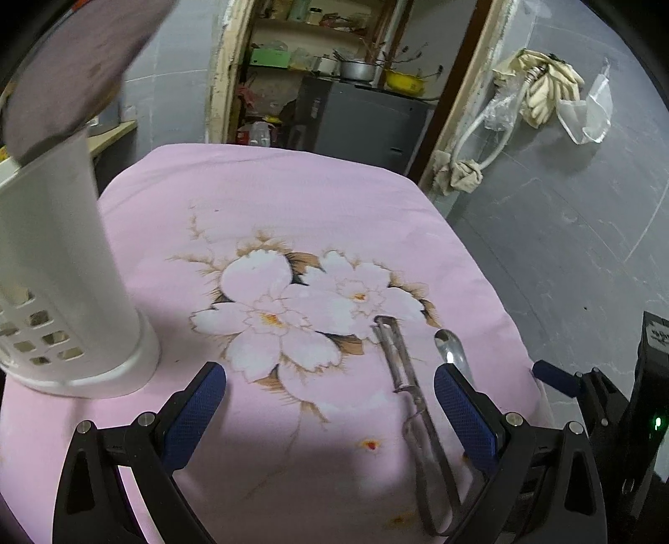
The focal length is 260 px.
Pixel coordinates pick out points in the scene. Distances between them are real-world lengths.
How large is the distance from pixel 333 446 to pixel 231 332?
0.288 ft

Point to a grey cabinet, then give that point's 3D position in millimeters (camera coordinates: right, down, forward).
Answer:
(368, 117), at (158, -721, 884)

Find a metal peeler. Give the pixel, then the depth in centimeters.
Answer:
(408, 381), 14.9 centimeters

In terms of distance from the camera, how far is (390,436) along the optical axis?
12.4 centimetres

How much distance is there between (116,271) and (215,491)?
11.1cm

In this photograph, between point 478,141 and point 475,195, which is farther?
point 475,195

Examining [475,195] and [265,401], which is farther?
[475,195]

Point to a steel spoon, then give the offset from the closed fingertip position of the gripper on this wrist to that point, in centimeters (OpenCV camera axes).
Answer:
(450, 352), offset (9.2, 1.1, 4.9)

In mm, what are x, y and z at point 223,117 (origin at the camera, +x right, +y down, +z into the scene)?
(-274, -447, 507)

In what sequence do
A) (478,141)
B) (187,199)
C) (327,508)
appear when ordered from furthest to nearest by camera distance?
(478,141) → (187,199) → (327,508)

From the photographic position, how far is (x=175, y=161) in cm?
26.3

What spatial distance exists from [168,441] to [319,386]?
9.0 centimetres

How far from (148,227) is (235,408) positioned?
0.172m

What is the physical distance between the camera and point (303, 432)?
11.7cm

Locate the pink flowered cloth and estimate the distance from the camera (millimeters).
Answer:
(293, 218), 238 millimeters

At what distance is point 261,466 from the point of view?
100mm

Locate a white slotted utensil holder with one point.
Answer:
[59, 272]

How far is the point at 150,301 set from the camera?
5.66 inches

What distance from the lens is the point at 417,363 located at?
0.163 metres

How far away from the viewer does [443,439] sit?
0.127 m

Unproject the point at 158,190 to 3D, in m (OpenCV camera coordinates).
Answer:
(-0.181, -0.107, 0.212)

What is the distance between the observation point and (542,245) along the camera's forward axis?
0.517 meters
